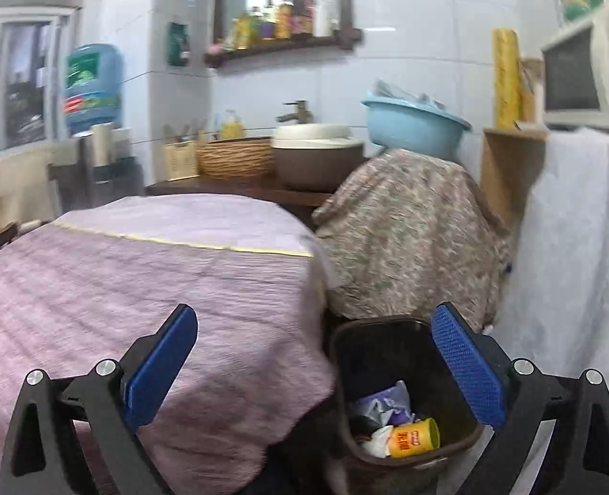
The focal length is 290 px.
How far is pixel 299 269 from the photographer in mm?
392

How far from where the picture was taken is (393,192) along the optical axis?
0.701 metres

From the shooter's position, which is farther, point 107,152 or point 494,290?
point 107,152

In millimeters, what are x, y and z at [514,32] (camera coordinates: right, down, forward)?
(673, -673, 562)

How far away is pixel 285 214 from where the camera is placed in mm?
597

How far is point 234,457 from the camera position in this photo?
244 millimetres

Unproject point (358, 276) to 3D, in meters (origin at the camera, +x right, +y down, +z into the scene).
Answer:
(0.151, 0.082, 0.813)

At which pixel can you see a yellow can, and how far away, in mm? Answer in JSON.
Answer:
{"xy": [412, 437], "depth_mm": 404}

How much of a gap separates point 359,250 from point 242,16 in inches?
43.93

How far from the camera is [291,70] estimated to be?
3.585 ft

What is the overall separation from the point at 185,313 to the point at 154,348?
0.080 ft

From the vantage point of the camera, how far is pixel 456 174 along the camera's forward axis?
0.648 metres

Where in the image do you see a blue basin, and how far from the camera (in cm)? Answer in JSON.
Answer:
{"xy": [414, 126], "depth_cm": 68.5}

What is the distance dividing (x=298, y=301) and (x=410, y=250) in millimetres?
488

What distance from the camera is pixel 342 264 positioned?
809mm

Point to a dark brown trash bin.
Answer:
[343,396]

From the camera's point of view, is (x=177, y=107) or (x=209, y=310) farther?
(x=177, y=107)

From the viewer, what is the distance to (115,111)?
990 mm

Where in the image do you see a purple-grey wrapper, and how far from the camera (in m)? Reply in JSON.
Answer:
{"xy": [383, 405], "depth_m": 0.479}

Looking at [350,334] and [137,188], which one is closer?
[350,334]

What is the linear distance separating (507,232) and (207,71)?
4.769 ft

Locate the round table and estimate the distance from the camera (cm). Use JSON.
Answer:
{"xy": [133, 296], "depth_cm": 32.7}
